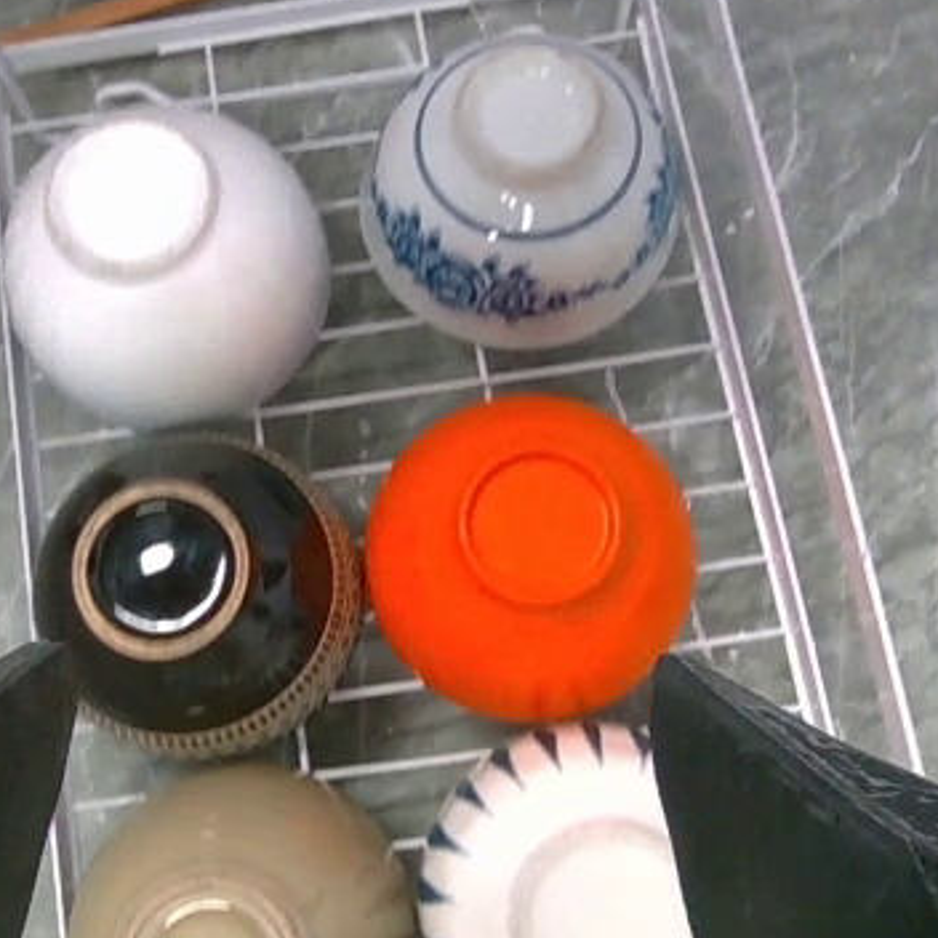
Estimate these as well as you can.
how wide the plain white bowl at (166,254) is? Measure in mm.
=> 112 millimetres
